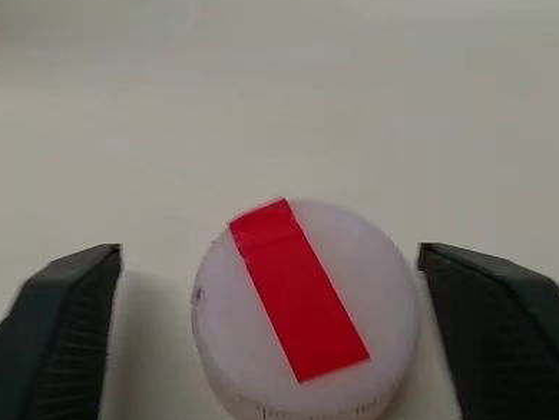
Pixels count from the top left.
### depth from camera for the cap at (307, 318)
roughly 0.086 meters

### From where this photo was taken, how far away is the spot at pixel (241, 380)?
roughly 0.083 meters

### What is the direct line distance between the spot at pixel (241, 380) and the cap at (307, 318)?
roughly 0.013 meters

